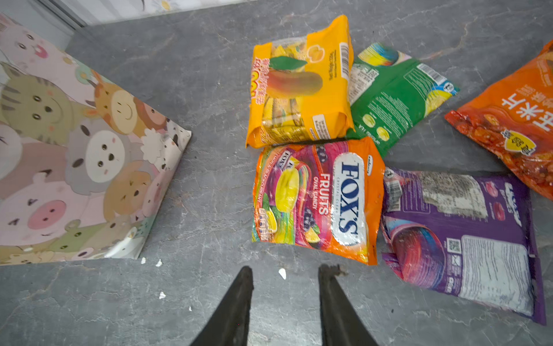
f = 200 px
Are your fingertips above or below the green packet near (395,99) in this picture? Below
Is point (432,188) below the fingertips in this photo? No
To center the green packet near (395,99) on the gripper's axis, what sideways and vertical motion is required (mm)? Right 144 mm, up 47 mm
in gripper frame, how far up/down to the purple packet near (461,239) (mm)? Down 57 mm
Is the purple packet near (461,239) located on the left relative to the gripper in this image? No
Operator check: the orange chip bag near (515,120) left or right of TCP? Right
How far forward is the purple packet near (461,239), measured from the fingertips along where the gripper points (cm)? Approx. 7.6 cm
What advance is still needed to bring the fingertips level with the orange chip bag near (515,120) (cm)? Approx. 16.1 cm
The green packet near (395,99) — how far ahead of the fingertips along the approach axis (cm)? Approx. 19.6 cm
